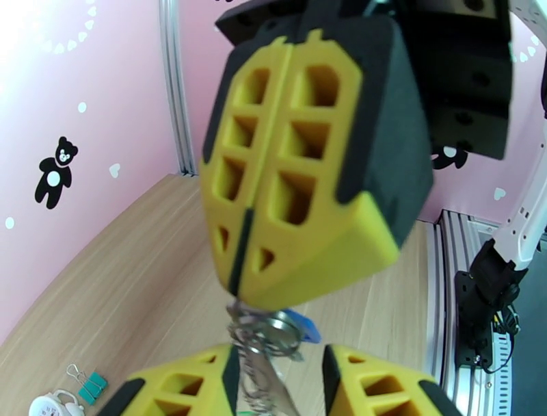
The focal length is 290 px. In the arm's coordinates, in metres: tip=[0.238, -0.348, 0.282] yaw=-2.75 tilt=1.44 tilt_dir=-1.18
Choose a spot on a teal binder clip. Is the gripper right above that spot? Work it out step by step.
Teal binder clip: pixel (94, 384)
Where the gripper would land: (287, 355)
Offset right in the image ~ -0.275 m
Offset up in the image ~ 0.043 m (measured in the arm's xy plane; from this camera angle, the point appears below the landing spot)
Image right, in the arm's axes = (cos(yaw), sin(yaw)) = (cos(-2.75), sin(-2.75)) = (-0.924, -0.382)
Image up, in the arm's axes = (-sin(yaw), cos(yaw)) = (0.382, -0.924)
Move = offset right * image right + offset up * image up = -0.275 * (-0.924, -0.382) + 0.043 * (0.382, -0.924) = (0.271, 0.065) m
New position = tip + move = (0.238, -0.348) + (0.271, 0.065) = (0.509, -0.283) m
Distance to move = sqrt(0.271**2 + 0.065**2) = 0.279 m
Lined up (within 0.02 m)? 0.279 >= 0.02, so no
